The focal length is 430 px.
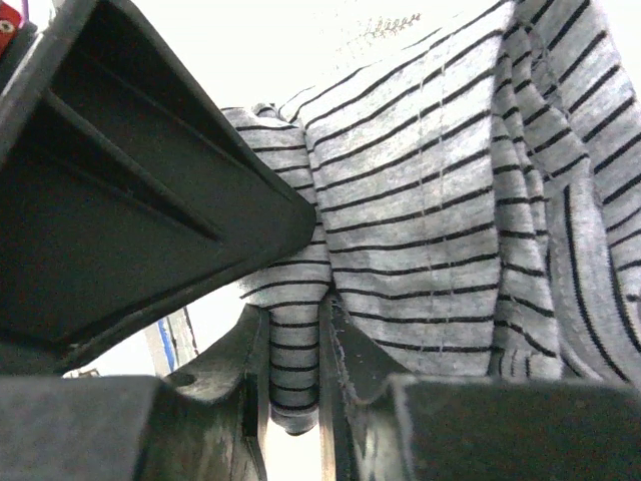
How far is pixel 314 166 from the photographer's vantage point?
0.430 ft

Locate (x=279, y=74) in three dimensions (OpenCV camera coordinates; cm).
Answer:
(-1.4, -5.8, 15.3)

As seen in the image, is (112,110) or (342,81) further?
(342,81)

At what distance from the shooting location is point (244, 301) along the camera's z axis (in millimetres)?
130

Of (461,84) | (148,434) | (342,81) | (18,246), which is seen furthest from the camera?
(342,81)

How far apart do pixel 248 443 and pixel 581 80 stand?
8.9cm

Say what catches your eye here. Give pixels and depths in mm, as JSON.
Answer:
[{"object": "striped underwear", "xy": [432, 200], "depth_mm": 109}]

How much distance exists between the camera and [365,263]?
129 mm

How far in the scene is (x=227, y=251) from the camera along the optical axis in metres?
0.105

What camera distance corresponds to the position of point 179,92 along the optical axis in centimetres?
9.0

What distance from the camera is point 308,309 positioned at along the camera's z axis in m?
0.129

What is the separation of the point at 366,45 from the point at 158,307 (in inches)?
3.45

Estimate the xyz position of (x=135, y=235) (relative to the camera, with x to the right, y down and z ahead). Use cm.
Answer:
(-3.9, -0.1, 8.9)

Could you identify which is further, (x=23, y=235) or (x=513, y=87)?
(x=513, y=87)

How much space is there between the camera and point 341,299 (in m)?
0.137

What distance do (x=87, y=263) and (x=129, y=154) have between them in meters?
0.024

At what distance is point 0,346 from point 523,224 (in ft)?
0.340

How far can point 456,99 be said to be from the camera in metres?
0.098
